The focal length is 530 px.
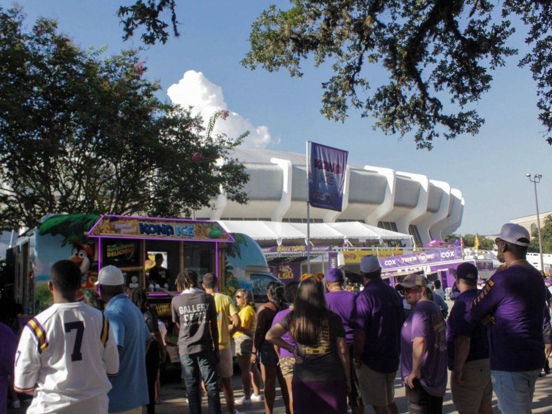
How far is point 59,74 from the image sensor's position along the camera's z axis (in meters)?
15.0

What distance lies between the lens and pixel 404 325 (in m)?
5.04

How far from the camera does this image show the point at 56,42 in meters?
15.1

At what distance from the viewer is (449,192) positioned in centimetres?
6472

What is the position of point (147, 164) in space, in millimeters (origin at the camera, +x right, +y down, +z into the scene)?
(-4051, -1326, 16717)

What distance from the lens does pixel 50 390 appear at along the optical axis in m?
3.07

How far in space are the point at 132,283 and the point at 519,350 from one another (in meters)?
7.78

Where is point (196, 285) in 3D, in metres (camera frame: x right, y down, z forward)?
(-0.90, 0.90, 6.04)

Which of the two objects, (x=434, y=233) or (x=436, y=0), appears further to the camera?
(x=434, y=233)

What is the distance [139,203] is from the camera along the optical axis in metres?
17.5

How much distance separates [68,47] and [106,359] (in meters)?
13.8

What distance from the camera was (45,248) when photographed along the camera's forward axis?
9.14 metres

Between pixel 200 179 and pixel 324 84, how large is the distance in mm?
7261

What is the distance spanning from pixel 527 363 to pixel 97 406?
278 centimetres

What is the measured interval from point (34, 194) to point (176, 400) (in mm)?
10705

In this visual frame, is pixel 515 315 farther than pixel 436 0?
No

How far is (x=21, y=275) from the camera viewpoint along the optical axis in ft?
34.1

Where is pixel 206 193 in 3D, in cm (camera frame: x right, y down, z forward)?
(-227, -43, 1732)

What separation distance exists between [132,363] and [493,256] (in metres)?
50.2

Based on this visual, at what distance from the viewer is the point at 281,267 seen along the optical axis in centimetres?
2795

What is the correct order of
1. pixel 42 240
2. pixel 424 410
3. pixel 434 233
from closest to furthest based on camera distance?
pixel 424 410 < pixel 42 240 < pixel 434 233

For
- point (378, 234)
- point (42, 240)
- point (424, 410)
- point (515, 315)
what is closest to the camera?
point (515, 315)
